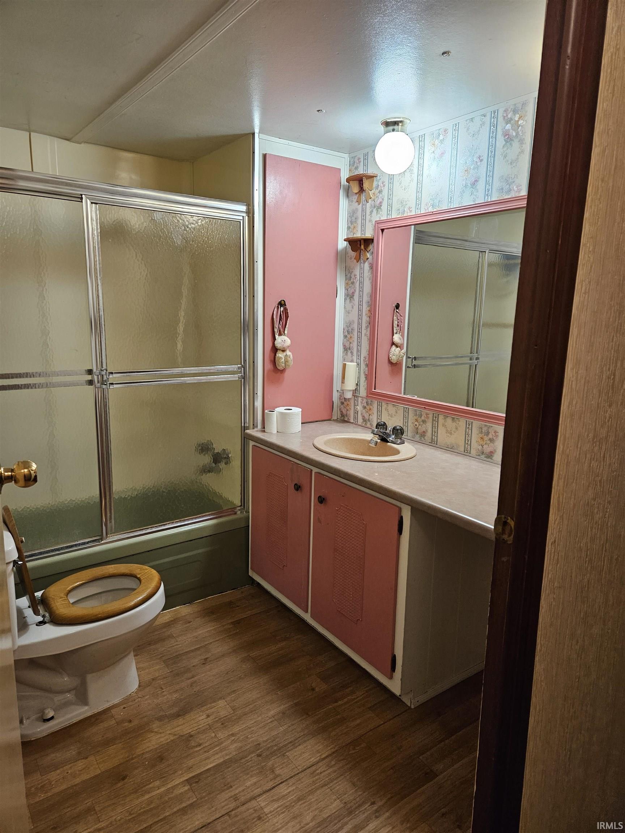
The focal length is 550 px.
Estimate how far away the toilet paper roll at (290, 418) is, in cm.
267.9
